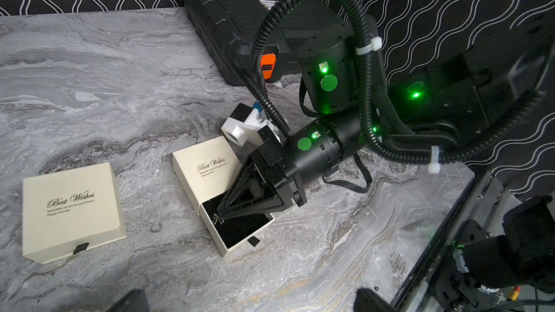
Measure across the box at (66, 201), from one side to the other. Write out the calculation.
Real size ≈ 8.5 cm
Opposite edges: (60, 171), (76, 253)
Size in the image = √((76 - 60)² + (253 - 171)²) = 84 px
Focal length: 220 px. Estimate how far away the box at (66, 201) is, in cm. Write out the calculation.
Depth = focal length × real size / size in the image = 220 × 8.5 / 84 = 22.3 cm
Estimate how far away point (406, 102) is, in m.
0.21
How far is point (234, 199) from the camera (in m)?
0.27
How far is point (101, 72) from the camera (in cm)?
37.2
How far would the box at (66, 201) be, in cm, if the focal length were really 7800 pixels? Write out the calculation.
Depth = focal length × real size / size in the image = 7800 × 8.5 / 84 = 789.3 cm
